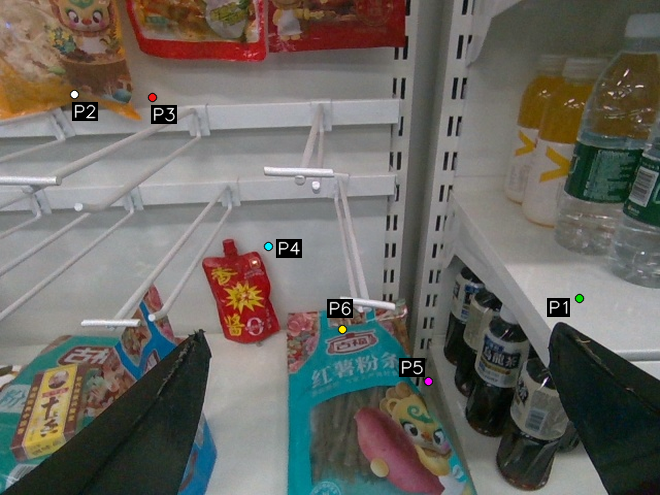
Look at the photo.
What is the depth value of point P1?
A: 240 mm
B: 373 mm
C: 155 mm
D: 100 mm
B: 373 mm
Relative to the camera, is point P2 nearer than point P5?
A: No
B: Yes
B: Yes
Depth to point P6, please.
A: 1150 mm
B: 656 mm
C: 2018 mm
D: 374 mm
B: 656 mm
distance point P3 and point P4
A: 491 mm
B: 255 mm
B: 255 mm
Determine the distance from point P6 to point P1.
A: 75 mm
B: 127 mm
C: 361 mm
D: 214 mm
C: 361 mm
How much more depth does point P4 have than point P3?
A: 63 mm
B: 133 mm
B: 133 mm
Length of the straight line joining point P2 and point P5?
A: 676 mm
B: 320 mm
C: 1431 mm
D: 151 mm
A: 676 mm
